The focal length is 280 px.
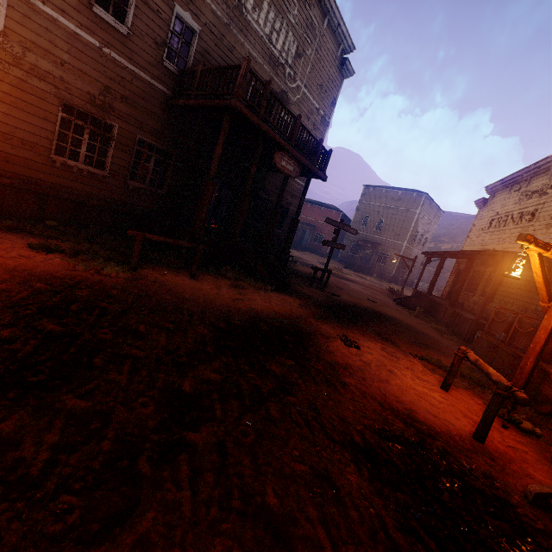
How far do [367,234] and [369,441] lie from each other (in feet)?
117

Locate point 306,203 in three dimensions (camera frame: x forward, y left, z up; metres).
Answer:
(40.94, -4.54, 10.68)

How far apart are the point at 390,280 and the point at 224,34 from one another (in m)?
30.2

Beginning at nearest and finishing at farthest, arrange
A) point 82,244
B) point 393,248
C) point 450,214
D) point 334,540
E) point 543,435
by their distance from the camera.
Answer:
point 334,540 → point 543,435 → point 82,244 → point 393,248 → point 450,214

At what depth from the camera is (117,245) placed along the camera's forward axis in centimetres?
805

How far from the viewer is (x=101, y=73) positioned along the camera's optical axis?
24.7 ft

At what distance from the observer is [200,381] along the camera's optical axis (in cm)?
319

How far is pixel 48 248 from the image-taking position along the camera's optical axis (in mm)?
5660

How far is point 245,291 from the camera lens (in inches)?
308

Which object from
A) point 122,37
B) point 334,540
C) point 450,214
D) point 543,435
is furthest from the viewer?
point 450,214

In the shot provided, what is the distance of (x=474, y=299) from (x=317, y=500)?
16.8 m

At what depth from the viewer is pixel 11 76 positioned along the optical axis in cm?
630

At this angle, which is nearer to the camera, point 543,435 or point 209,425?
point 209,425

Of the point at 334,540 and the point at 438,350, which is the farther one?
the point at 438,350

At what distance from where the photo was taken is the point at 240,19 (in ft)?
33.0

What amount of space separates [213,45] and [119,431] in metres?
11.9

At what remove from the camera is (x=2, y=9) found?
5.85 metres

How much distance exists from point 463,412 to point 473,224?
18.8 metres

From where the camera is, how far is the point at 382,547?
78.6 inches

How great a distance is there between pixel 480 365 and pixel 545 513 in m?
2.02

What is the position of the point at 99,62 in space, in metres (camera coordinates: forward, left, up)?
(7.41, 4.73, 5.73)

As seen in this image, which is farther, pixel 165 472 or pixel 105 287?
pixel 105 287

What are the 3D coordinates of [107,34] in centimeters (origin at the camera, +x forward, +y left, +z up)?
(734, 449, 644)
